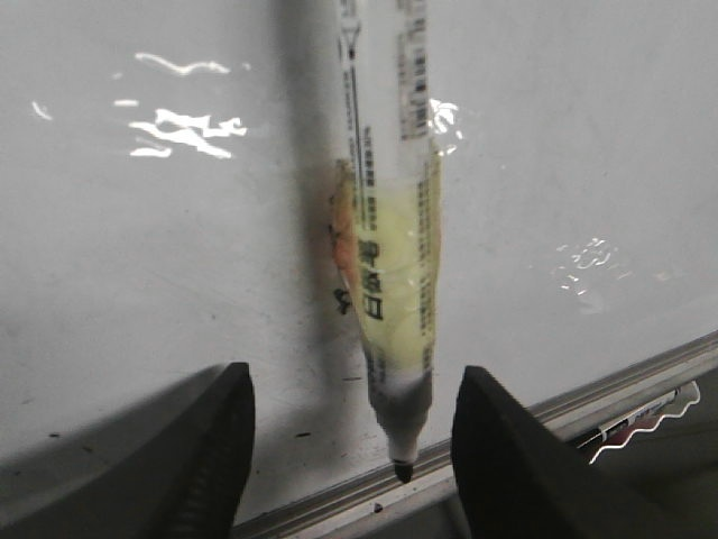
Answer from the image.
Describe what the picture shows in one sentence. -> A white and yellow pen-shaped object with dark printed text is seen against a shiny pale board with a metal-looking edge, with two black gripper fingers at the bottom of the view.
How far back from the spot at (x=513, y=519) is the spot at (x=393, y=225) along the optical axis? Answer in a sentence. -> The gap is 0.021 metres.
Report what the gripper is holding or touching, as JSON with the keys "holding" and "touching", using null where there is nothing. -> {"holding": null, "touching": null}
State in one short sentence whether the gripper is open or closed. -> The gripper is open.
